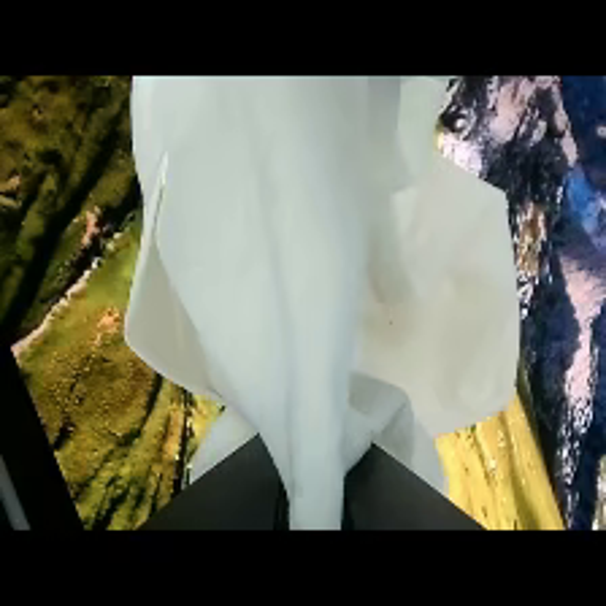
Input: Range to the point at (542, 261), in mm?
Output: About 607 mm.
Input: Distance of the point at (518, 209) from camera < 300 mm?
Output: no
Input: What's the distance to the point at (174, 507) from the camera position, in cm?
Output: Estimated at 12 cm.
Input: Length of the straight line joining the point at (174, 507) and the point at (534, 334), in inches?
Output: Close to 21 in.
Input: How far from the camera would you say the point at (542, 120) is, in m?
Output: About 0.63 m from the camera.
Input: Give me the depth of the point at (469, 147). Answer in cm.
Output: Approximately 61 cm.
